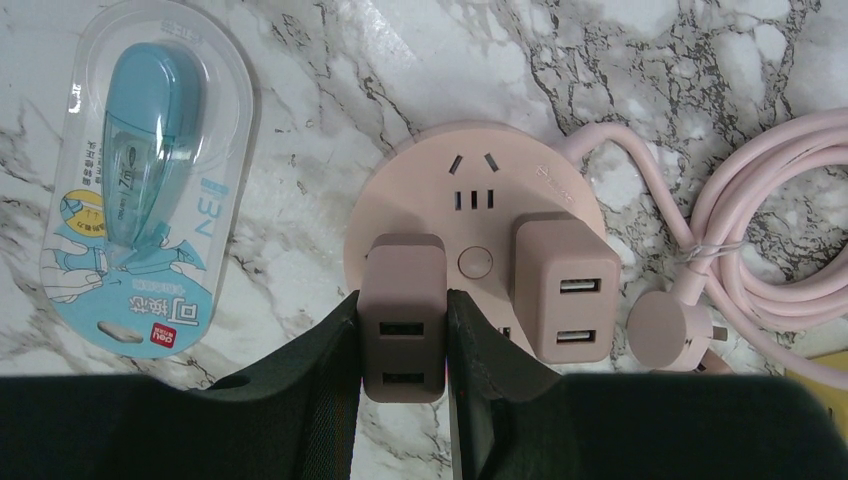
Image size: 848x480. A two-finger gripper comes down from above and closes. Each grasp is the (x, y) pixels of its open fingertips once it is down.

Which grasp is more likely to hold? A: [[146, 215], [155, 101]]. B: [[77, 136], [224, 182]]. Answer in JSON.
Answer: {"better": "B", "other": "too_narrow"}

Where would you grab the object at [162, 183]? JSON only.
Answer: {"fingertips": [[90, 137], [208, 183]]}

